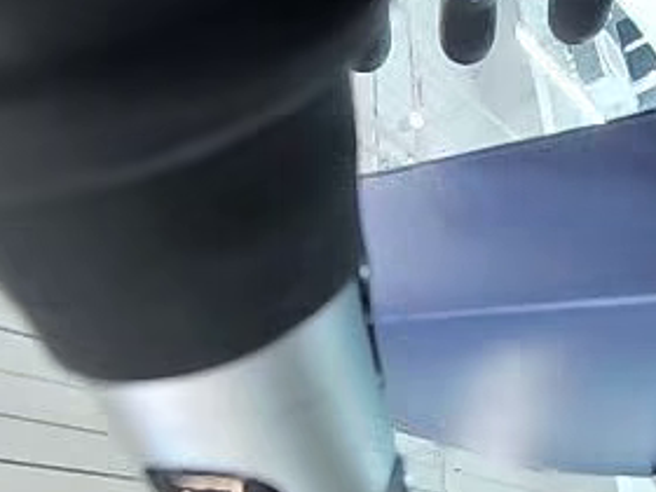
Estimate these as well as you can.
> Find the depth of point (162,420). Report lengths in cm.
6.7 cm
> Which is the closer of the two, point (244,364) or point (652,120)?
point (244,364)
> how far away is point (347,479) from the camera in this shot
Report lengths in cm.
6.9 cm
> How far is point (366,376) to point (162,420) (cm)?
2.0 cm
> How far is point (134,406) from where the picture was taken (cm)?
6.8 cm
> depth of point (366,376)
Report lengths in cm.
7.2 cm
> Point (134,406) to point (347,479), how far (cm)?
2.1 cm
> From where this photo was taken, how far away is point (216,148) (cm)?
6.2 cm
